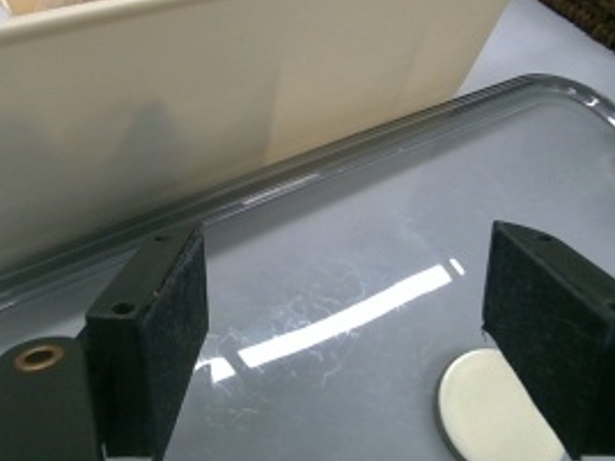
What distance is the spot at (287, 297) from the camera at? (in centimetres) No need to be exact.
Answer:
15 centimetres
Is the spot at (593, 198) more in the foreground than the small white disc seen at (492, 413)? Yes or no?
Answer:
no
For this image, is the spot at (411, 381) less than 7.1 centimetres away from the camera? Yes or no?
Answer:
no
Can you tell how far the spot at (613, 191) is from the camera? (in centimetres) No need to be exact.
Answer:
20 centimetres
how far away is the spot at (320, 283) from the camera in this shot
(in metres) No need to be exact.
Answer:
0.15 metres
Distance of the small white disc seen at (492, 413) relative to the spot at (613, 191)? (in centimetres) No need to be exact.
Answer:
12 centimetres
